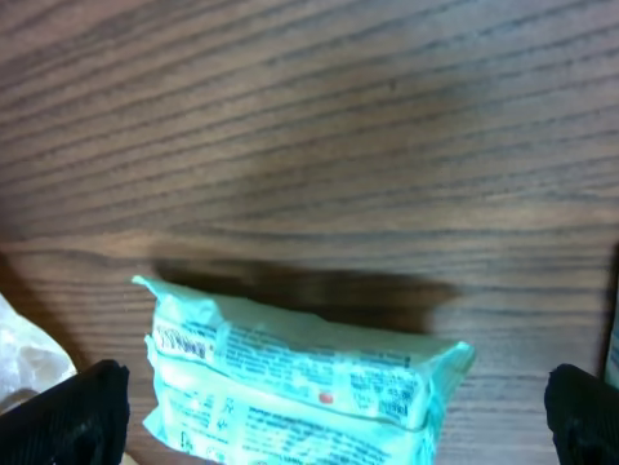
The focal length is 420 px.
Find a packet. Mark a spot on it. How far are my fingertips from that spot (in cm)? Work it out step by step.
Where the fingertips would meet: at (345, 384), depth ≈ 9.5 cm
Packet: at (289, 388), depth ≈ 15.0 cm
Forward = object depth - fingertip depth = 15.0 - 9.5 = 5.5 cm
Right of the fingertips ≈ -2.0 cm
Down from the fingertips ≈ 2.1 cm
Distance = √(forward² + right² + down²) = √(5.5² + (-2.0)² + 2.1²) = 6.2 cm
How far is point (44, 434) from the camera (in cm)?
6.9
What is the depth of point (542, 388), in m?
0.17
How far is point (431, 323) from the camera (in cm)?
16.4
